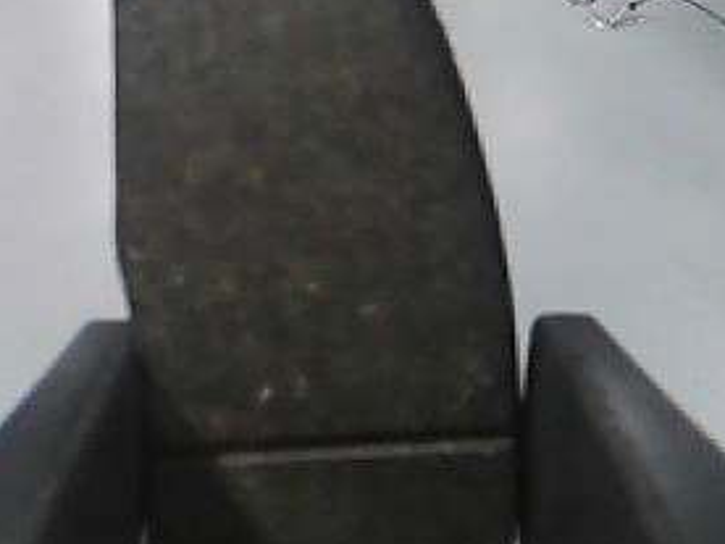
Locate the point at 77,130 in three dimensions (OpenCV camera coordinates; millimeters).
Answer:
(-583, -288, 2626)

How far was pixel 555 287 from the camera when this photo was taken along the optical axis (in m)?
1.95

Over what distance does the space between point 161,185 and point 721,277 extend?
6.185ft

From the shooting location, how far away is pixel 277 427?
11.8 cm

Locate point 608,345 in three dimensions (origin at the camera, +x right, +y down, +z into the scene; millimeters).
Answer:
(22, 6, 118)

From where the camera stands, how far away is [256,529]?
0.12 metres

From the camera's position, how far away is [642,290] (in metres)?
1.91

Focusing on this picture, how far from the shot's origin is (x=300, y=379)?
11.7 centimetres

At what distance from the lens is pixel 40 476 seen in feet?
0.32

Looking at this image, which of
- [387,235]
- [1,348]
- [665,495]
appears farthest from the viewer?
[1,348]

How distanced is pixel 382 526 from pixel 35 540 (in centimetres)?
3.9

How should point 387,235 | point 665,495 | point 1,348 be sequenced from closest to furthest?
point 665,495 < point 387,235 < point 1,348

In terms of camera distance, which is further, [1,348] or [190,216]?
[1,348]

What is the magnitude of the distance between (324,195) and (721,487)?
4.2 centimetres

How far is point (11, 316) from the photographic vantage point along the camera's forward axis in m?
2.05

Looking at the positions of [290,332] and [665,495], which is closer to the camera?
[665,495]

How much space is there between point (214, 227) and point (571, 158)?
7.246 ft

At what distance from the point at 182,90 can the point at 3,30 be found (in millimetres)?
3283

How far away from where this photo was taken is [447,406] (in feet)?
0.39

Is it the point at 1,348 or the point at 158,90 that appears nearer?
the point at 158,90

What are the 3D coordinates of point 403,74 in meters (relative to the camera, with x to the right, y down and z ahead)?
(0.004, -0.018, 0.117)

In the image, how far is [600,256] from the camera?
2.00 meters

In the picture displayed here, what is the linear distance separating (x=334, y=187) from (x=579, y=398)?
0.03m
